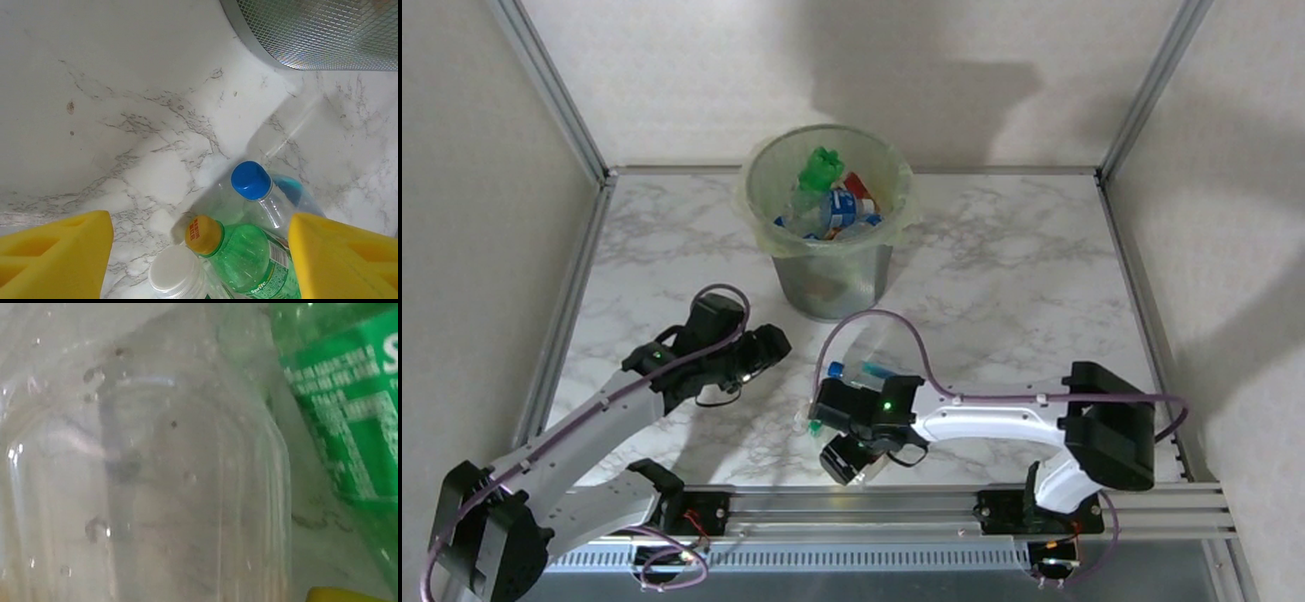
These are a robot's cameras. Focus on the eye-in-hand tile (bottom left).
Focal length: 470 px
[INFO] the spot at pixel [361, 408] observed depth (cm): 7.9
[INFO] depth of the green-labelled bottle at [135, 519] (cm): 13.0
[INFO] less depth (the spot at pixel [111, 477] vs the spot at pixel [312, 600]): spot at pixel [312, 600]
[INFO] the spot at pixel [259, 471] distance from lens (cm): 13.0
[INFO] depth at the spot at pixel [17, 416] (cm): 12.1
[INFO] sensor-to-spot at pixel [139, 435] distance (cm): 12.5
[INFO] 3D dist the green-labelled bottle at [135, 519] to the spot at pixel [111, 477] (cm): 1.4
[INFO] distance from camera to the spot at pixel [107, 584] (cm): 13.4
